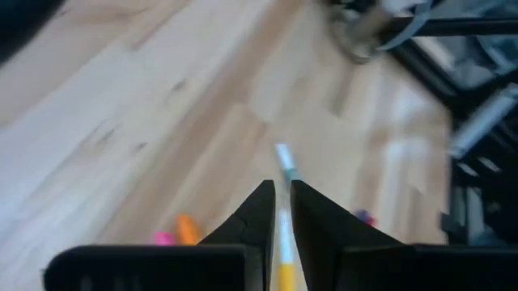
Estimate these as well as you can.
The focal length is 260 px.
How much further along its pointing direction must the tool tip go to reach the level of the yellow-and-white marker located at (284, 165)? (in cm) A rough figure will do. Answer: 17 cm
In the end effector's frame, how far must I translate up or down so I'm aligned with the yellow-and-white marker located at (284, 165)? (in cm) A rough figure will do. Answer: down: 6 cm
